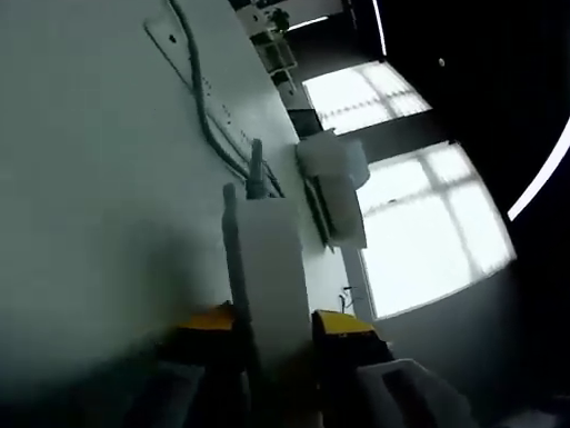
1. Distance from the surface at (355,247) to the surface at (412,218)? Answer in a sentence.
distance from the surface at (412,218) to the surface at (355,247) is roughly 1850 millimeters
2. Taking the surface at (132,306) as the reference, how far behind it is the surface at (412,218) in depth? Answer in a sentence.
Depth-wise, the surface at (412,218) exceeds the surface at (132,306) by 2203 millimeters.
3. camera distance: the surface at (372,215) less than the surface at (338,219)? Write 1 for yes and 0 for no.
0
